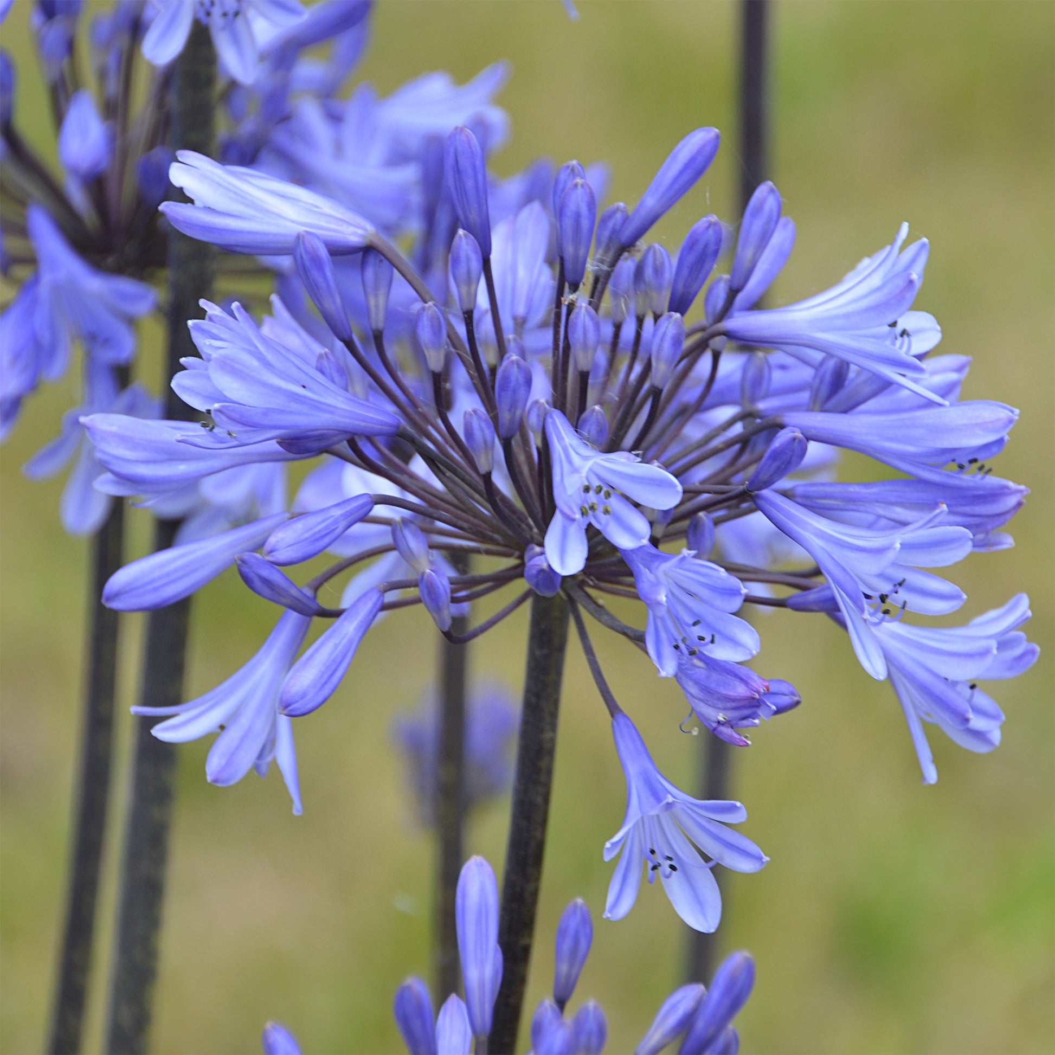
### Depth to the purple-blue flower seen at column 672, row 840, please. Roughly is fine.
approximately 39 centimetres

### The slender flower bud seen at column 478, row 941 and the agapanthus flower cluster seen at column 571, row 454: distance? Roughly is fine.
approximately 10 centimetres

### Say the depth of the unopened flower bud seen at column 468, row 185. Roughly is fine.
approximately 41 centimetres

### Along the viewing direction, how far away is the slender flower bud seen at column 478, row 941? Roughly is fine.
approximately 40 centimetres

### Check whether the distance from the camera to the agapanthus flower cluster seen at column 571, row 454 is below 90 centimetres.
yes

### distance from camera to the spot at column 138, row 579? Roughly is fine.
approximately 41 centimetres

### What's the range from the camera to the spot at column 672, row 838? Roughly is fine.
approximately 39 centimetres

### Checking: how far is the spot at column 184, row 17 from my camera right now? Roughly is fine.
approximately 45 centimetres

